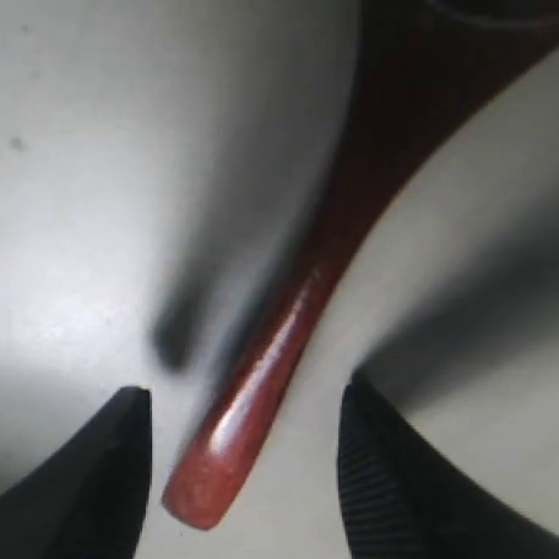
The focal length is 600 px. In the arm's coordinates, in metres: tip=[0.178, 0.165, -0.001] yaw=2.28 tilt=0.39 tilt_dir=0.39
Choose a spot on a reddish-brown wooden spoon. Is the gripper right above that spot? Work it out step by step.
Reddish-brown wooden spoon: pixel (437, 58)
Going straight down, the gripper lands at: (248, 429)
Gap right in the picture ~ 0.022 m
Gap up in the picture ~ 0.071 m
Picture right, in the arm's axes = (cos(yaw), sin(yaw)) = (cos(2.28), sin(2.28)) = (-0.651, 0.759)
Picture up, in the arm's axes = (-sin(yaw), cos(yaw)) = (-0.759, -0.651)
Move = gap right * picture right + gap up * picture up = 0.022 * (-0.651, 0.759) + 0.071 * (-0.759, -0.651) = (-0.068, -0.030) m
Goal = tip + move = (0.178, 0.165) + (-0.068, -0.030) = (0.110, 0.135) m
Length of the move = sqrt((-0.068)**2 + (-0.030)**2) = 0.074 m
Lined up (within 0.02 m)? 0.074 >= 0.02, so no
